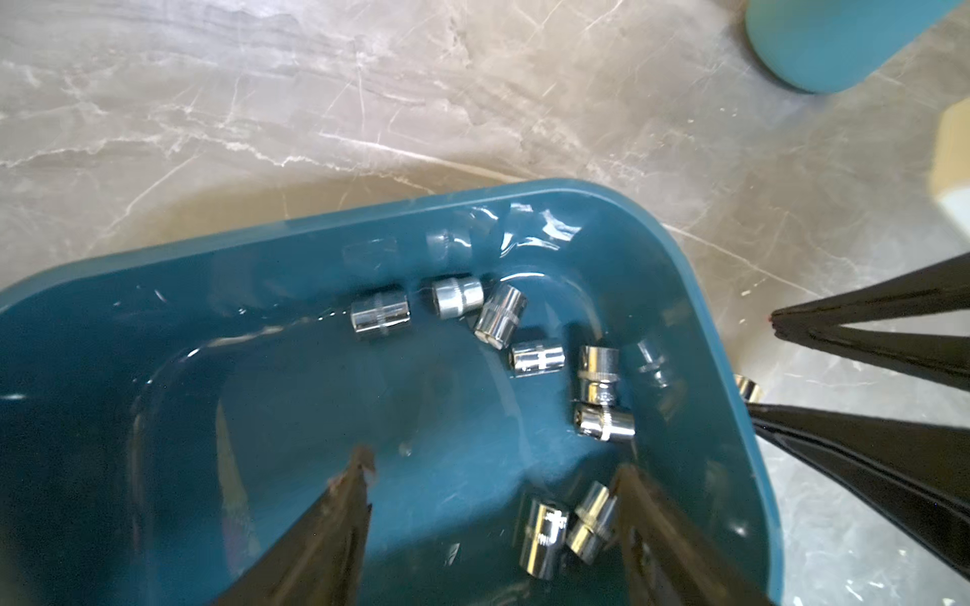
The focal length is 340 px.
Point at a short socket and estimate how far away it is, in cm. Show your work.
Location: (496, 324)
Edge pixels: (486, 342), (515, 288)
Size in pixels = √((515 − 486)² + (342 − 288)²) = 61 px
Physical size ≈ 2.8 cm
Distance = focal length × physical size ÷ size in pixels = 340 × 2.8 ÷ 61 = 15.6 cm
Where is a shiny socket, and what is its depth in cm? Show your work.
Location: (547, 520)
Edge pixels: (523, 534), (563, 545)
Size in pixels = √((563 − 523)² + (545 − 534)²) = 41 px
Physical size ≈ 1.7 cm
Distance = focal length × physical size ÷ size in pixels = 340 × 1.7 ÷ 41 = 14.1 cm
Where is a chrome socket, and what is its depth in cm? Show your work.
Location: (533, 356)
Edge pixels: (509, 361), (564, 354)
Size in pixels = √((564 − 509)² + (361 − 354)²) = 55 px
Physical size ≈ 2.7 cm
Distance = focal length × physical size ÷ size in pixels = 340 × 2.7 ÷ 55 = 16.7 cm
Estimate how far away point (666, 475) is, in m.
0.155
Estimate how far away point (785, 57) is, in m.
0.226
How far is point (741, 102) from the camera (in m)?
0.232
